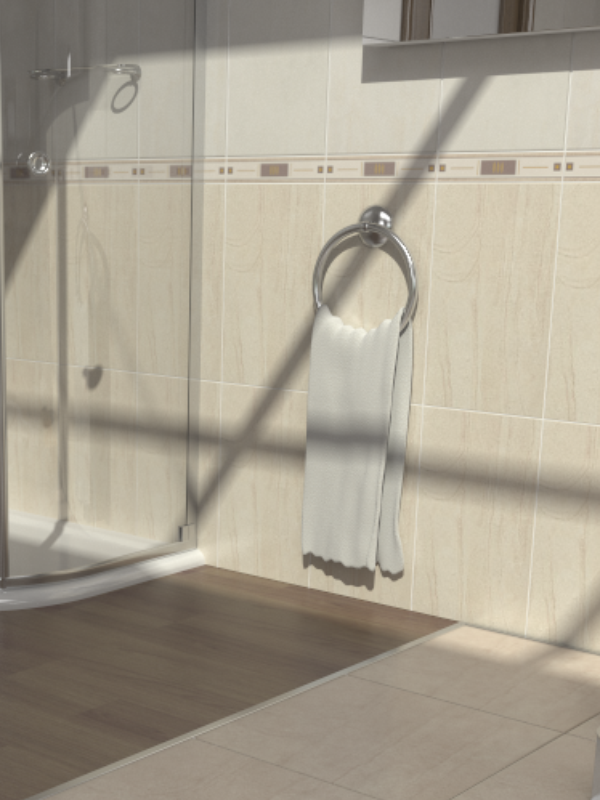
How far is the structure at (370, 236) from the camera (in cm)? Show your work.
Edges: (372, 206), (404, 331)
Actual size ≈ 30.3 cm
Apparent size = √((404 - 372)² + (331 - 206)²) = 129 px
Focal length ≈ 1420 px
Distance from the camera = focal length · actual size / apparent size = 1420 · 30.3 / 129 = 333.5 cm
